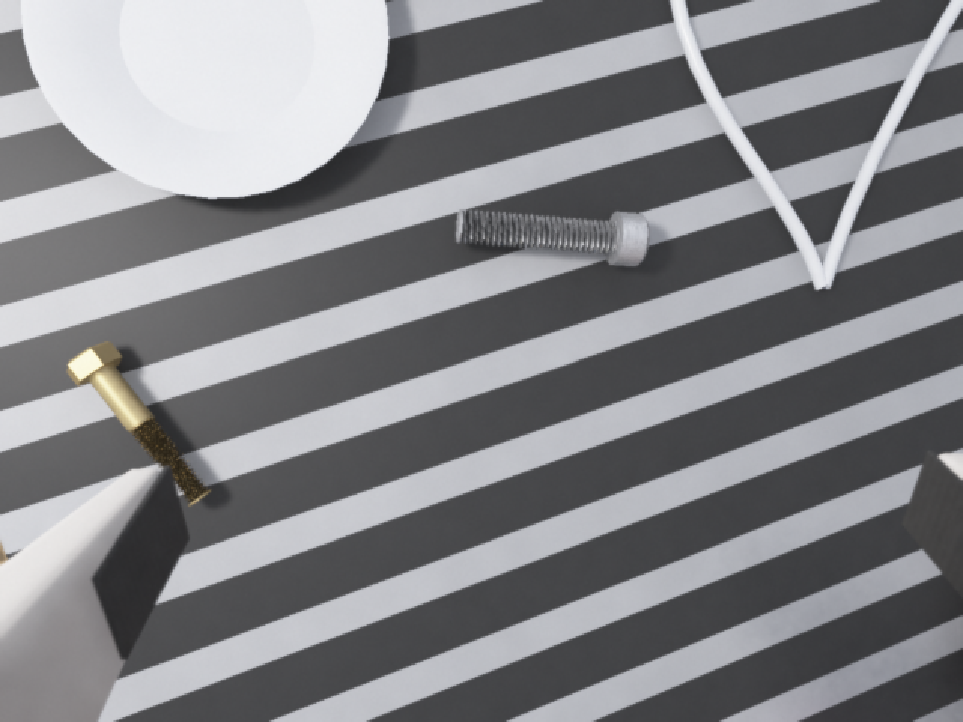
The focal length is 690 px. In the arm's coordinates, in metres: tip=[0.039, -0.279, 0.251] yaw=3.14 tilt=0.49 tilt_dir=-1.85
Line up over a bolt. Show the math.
Bolt: at (560, 233)
Spot straight below the gripper: (424, 397)
Gap right in the image ~ 0.062 m
Gap up in the image ~ 0.075 m
Image right, in the arm's axes = (cos(yaw), sin(yaw)) = (cos(3.14), sin(3.14)) = (-1.000, 0.002)
Image up, in the arm's axes = (-sin(yaw), cos(yaw)) = (-0.002, -1.000)
Move = gap right * image right + gap up * image up = 0.062 * (-1.000, 0.002) + 0.075 * (-0.002, -1.000) = (-0.062, -0.075) m
New position = tip + move = (0.039, -0.279) + (-0.062, -0.075) = (-0.023, -0.354) m
Distance to move = sqrt((-0.062)**2 + (-0.075)**2) = 0.097 m
Already lined up (within 0.02 m)? 0.097 >= 0.02, so no
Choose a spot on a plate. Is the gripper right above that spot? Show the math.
Plate: at (209, 84)
Spot straight below the gripper: (424, 397)
Gap right in the image ~ -0.092 m
Gap up in the image ~ 0.142 m
Image right, in the arm's axes = (cos(yaw), sin(yaw)) = (cos(3.14), sin(3.14)) = (-1.000, 0.002)
Image up, in the arm's axes = (-sin(yaw), cos(yaw)) = (-0.002, -1.000)
Move = gap right * image right + gap up * image up = -0.092 * (-1.000, 0.002) + 0.142 * (-0.002, -1.000) = (0.092, -0.142) m
New position = tip + move = (0.039, -0.279) + (0.092, -0.142) = (0.131, -0.421) m
Distance to move = sqrt(0.092**2 + (-0.142)**2) = 0.169 m
Lined up (within 0.02 m)? 0.169 >= 0.02, so no
